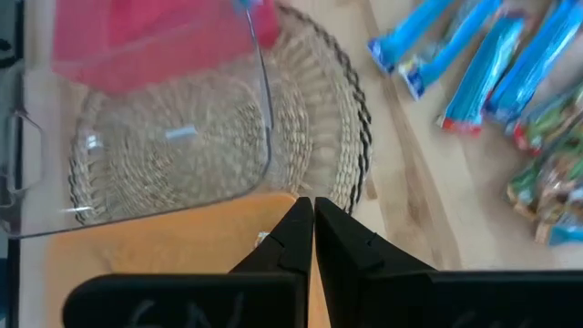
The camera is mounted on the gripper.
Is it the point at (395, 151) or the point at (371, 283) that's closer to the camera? point at (371, 283)
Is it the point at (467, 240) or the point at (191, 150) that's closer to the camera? point at (467, 240)
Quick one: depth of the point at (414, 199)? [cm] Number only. 28.2
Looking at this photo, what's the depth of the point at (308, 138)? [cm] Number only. 31.3
